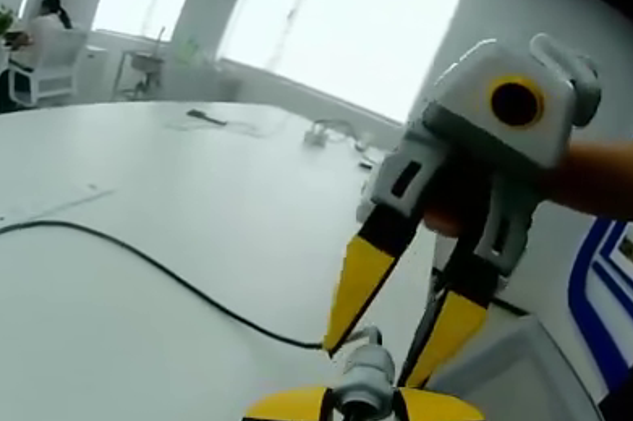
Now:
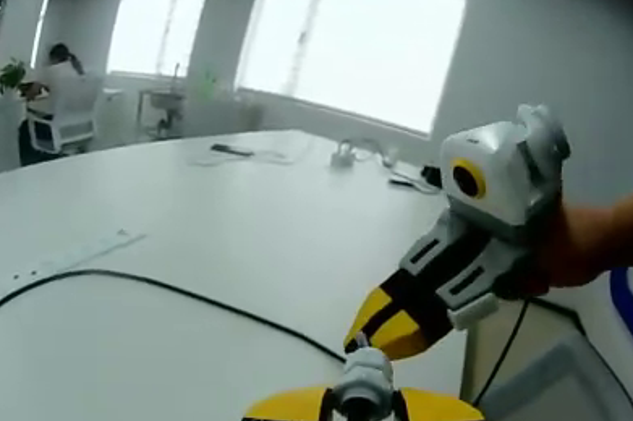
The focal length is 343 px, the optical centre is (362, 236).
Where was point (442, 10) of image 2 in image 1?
[434, 5]
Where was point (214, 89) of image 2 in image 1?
[195, 57]
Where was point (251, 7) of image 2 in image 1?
out of view
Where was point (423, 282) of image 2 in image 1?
moved
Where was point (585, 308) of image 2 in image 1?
[540, 308]
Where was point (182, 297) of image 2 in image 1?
[144, 254]
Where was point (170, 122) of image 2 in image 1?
[148, 85]
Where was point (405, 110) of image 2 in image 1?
[382, 98]
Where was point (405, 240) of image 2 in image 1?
hidden
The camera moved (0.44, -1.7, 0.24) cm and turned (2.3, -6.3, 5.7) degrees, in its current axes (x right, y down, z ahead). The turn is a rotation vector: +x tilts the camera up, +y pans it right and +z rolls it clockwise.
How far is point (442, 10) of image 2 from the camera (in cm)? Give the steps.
In image 1: (434, 5)
Lens distortion: too large to triangulate
Depth ~ 198.0 cm
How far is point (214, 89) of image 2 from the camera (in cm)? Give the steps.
In image 1: (195, 57)
Lens distortion: too large to triangulate
Depth ~ 277.7 cm
